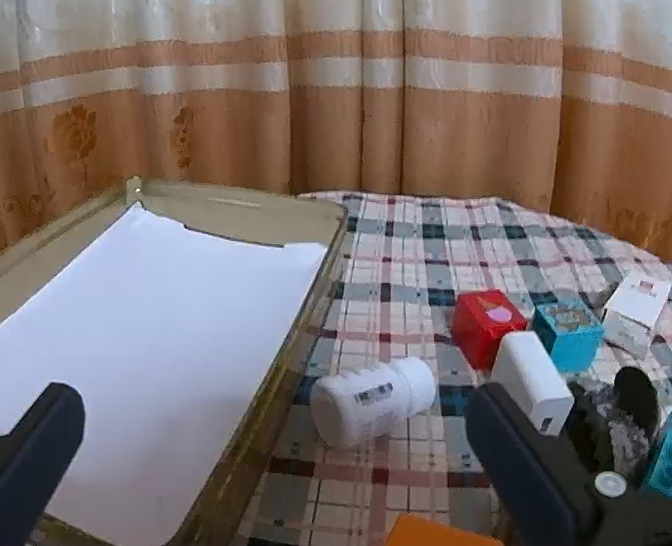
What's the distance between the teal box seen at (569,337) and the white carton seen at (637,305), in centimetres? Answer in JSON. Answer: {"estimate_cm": 8.3}
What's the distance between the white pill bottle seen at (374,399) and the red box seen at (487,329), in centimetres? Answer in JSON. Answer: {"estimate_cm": 8.9}
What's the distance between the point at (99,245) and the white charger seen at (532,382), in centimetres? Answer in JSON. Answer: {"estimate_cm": 32.0}
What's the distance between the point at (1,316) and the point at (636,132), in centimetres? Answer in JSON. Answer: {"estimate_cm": 74.6}
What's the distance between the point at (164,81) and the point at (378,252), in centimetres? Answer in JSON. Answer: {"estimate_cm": 32.1}
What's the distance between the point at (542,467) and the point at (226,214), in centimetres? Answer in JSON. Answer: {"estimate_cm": 33.1}
